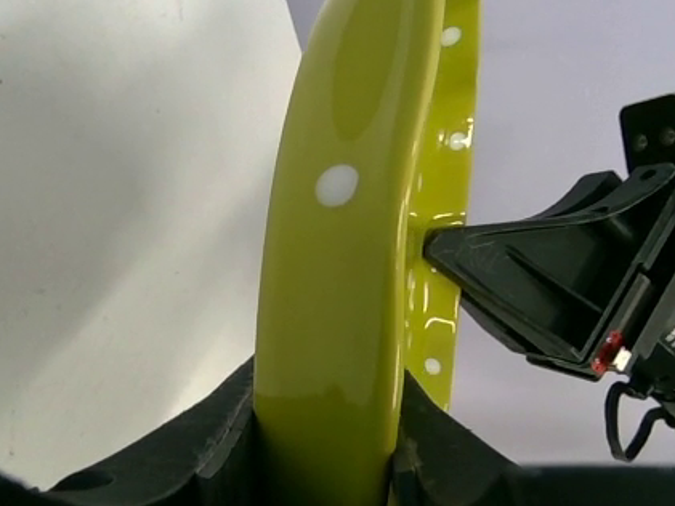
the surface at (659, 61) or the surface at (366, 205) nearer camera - the surface at (366, 205)
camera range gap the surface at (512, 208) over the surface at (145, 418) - 12.6 inches
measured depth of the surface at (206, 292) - 14.9 inches
